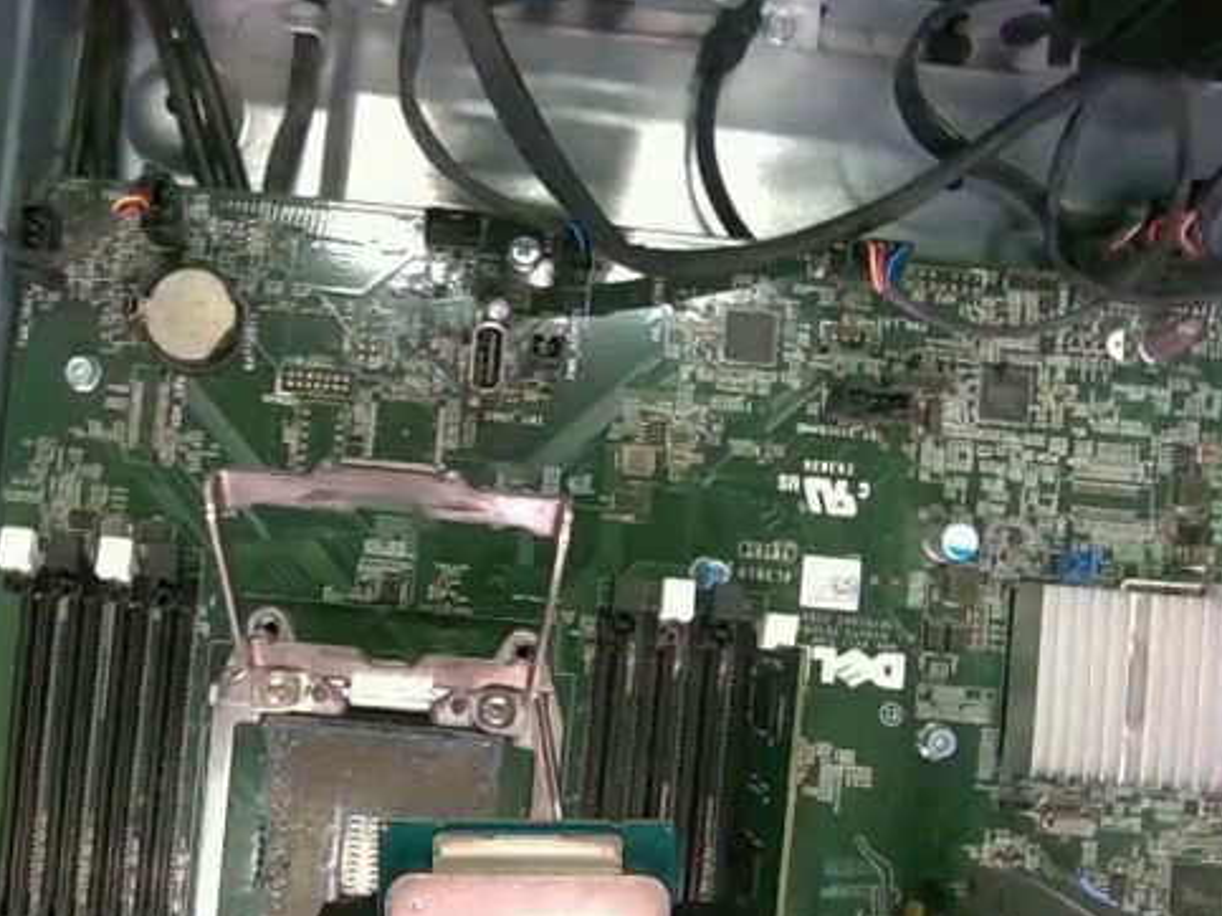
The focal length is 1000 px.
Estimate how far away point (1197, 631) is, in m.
0.214
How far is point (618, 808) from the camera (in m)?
0.220
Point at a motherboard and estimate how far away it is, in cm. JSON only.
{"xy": [896, 608], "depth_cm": 22.4}
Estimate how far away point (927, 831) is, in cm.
22.2
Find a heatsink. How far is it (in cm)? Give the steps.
Position in the image: (1122, 676)
Edges: (1115, 786), (1131, 587)
Span in pixels = sqrt((1131 - 1115)^2 + (786 - 587)^2) = 200 px
Physical span: about 4.3 cm
Depth = focal length * physical span / span in pixels = 1000 * 4.3 / 200 = 21.5 cm
